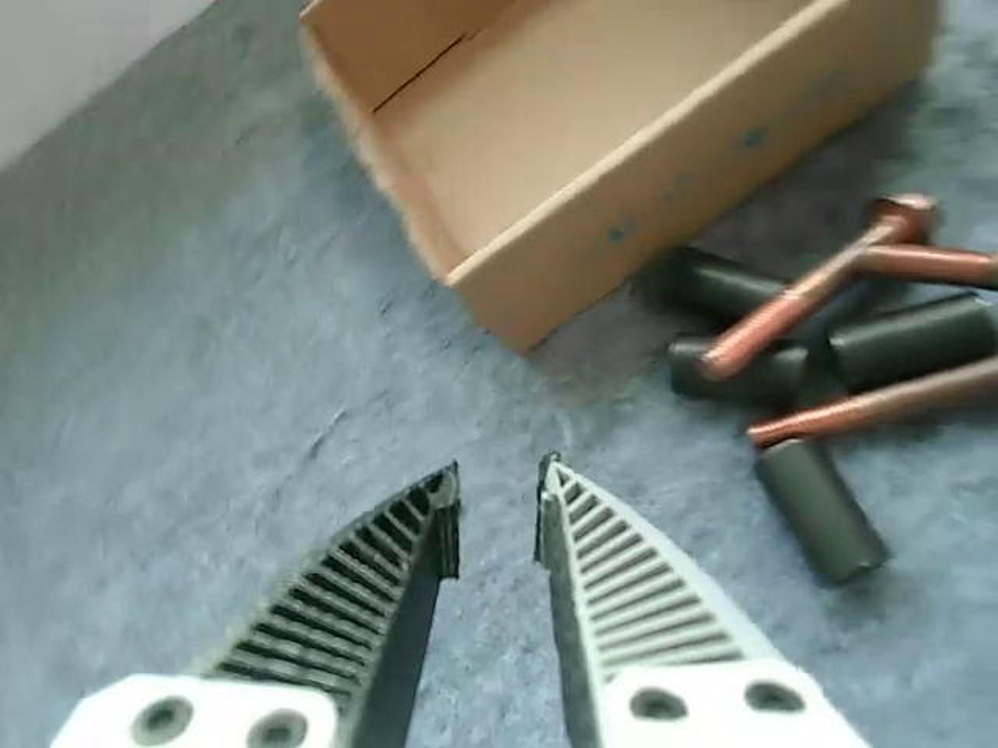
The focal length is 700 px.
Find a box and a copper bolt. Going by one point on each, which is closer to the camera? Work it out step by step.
Box: at (549, 141), depth ≈ 25.7 cm
Copper bolt: at (902, 218), depth ≈ 18.4 cm
Compare the depths: 18.4 < 25.7
Closer to the camera: copper bolt
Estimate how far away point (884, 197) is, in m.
0.188
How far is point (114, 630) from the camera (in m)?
0.272
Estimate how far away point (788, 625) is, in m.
0.175
